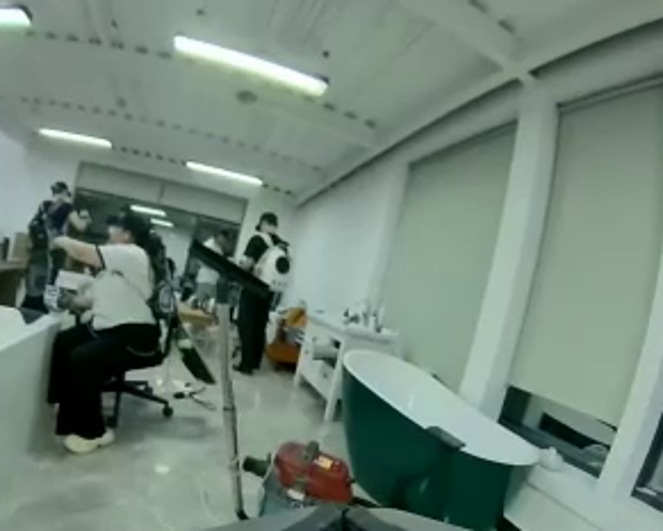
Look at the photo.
Which of these two is further from the camera: the spot at pixel (459,80), the spot at pixel (199,456)? -> The spot at pixel (459,80)
Which of these two is further from the camera: the spot at pixel (265,434), the spot at pixel (274,165)? -> The spot at pixel (274,165)
Which of these two is further from the camera: the spot at pixel (119,292), the spot at pixel (600,520)? -> The spot at pixel (119,292)
What's the distance from my viewpoint to the spot at pixel (529,340)? -> 1.87 metres
